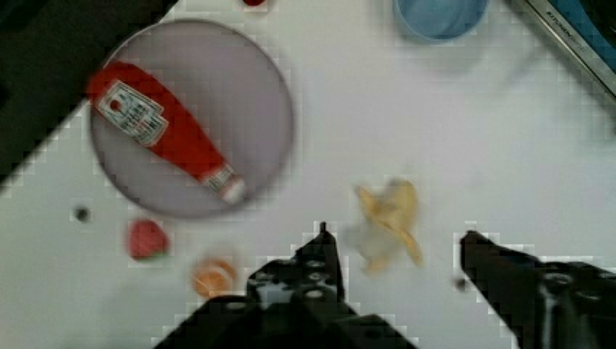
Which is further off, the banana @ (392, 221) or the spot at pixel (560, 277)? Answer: The banana @ (392, 221), it's more distant.
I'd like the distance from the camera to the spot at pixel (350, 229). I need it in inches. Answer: 21 in, roughly.
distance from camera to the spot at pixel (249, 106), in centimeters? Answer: 55 cm from the camera.
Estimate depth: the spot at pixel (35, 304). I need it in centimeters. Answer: Roughly 55 cm from the viewpoint.
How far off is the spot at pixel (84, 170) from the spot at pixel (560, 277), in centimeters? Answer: Close to 55 cm.
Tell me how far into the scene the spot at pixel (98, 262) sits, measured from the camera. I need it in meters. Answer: 0.55 m.
